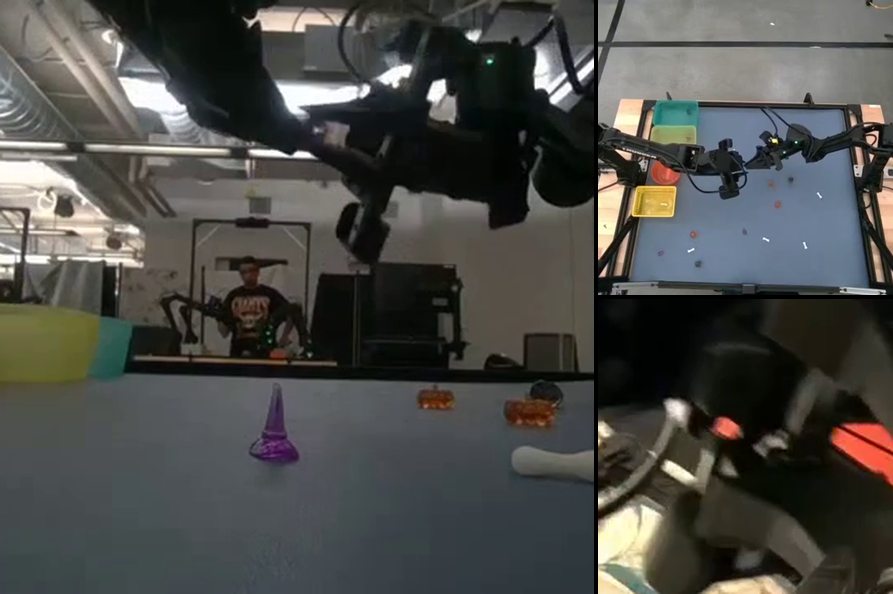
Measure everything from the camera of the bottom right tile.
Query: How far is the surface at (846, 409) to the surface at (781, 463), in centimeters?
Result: 2.8 centimeters.
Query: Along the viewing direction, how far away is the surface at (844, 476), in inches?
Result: 6.7 inches.
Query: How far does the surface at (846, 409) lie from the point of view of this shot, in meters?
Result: 0.161 meters.
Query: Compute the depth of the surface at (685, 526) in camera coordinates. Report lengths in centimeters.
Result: 18.1 centimeters.
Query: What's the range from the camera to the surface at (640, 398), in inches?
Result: 6.1 inches.
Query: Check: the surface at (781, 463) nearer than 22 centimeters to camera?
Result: Yep.
